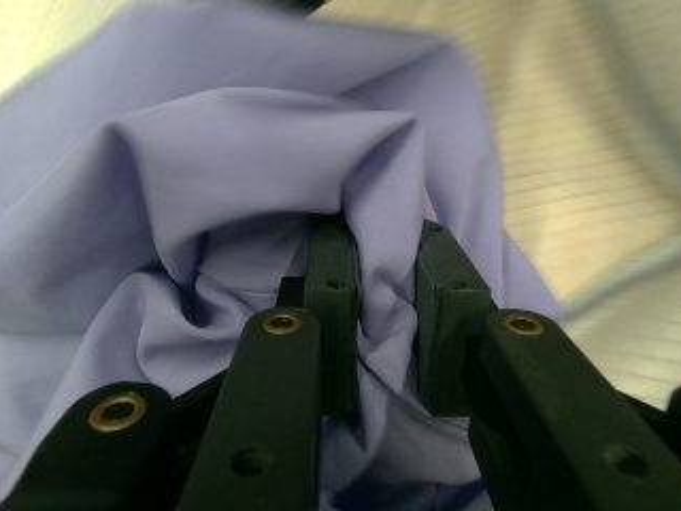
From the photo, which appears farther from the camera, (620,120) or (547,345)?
(620,120)

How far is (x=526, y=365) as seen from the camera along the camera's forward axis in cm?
6.3

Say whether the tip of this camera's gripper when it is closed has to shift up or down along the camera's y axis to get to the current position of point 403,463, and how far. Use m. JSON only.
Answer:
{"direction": "down", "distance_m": 0.035}

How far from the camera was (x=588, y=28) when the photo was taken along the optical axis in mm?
198

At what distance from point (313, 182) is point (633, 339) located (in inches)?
5.31

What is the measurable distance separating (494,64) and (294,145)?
14.7 cm

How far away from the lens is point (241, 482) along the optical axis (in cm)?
4.8

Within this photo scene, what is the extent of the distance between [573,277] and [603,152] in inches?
2.24

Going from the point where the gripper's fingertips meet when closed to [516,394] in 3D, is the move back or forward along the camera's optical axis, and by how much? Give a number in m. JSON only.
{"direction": "back", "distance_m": 0.053}

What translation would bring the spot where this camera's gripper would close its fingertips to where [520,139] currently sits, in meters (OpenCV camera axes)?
(0.064, -0.056, 0.078)

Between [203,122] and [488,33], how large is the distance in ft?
0.547

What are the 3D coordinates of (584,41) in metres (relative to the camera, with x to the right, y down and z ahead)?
(0.106, -0.094, 0.200)

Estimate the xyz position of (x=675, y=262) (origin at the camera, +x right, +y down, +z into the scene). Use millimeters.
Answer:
(127, 3, 173)

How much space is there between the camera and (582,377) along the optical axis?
0.060 m

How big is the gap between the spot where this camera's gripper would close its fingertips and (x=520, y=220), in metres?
0.092

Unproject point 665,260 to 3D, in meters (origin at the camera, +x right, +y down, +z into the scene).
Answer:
(0.123, 0.002, 0.173)

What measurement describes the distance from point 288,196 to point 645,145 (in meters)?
0.164

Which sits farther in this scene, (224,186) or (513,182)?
(513,182)

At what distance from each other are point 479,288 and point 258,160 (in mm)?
51

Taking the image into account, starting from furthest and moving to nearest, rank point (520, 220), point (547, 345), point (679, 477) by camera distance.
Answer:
point (520, 220) → point (547, 345) → point (679, 477)

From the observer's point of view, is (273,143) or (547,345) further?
(273,143)

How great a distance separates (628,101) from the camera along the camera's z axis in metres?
0.189

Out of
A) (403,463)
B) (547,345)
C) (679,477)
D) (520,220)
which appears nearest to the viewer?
(679,477)

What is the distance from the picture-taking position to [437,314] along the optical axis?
0.264 feet

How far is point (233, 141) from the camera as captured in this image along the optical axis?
0.309 ft

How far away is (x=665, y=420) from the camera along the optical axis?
0.196ft

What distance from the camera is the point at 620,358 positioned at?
0.520 feet
